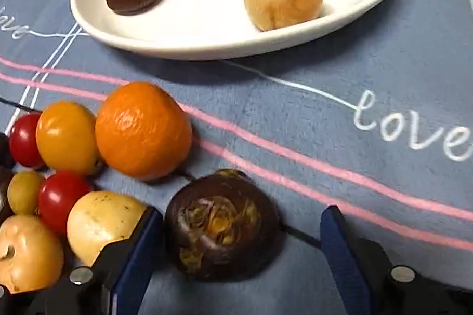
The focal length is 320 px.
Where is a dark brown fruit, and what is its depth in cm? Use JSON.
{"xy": [222, 222], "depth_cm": 11.4}
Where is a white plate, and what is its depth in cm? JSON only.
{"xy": [201, 21], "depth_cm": 19.9}
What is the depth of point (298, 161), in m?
0.14
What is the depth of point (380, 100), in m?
0.15
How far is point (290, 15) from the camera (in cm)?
15.8
